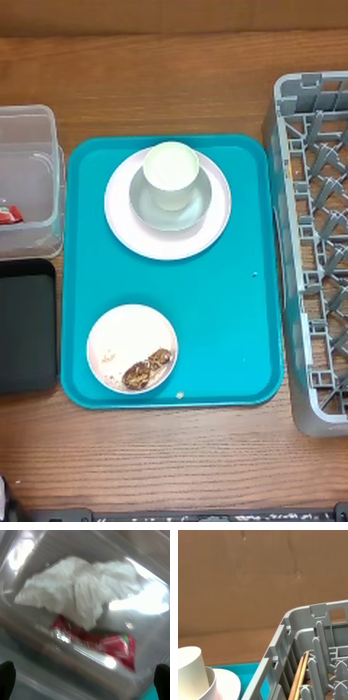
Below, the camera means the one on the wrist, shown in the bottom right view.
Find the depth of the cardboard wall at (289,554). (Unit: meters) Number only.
0.588
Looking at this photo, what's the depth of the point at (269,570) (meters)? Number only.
0.618
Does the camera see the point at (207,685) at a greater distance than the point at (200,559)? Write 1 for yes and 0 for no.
0
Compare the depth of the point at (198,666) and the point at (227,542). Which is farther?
point at (227,542)
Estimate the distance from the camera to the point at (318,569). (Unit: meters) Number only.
0.579
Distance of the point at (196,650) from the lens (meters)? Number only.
0.413
